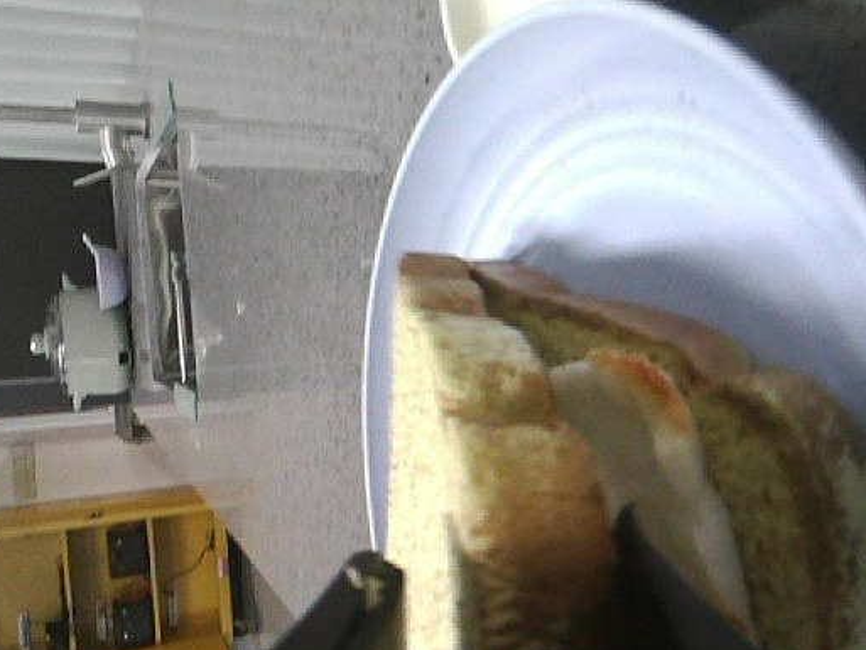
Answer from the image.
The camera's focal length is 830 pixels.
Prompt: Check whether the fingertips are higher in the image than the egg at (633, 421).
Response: No.

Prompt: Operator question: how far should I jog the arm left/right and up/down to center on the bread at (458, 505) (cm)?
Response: That's 0.6 centimeters to the left and 1.9 centimeters up.

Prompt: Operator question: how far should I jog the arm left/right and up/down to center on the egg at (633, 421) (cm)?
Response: That's 2.1 centimeters to the right and 1.8 centimeters up.

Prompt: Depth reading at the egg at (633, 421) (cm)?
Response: It's roughly 13.3 centimeters from the lens.

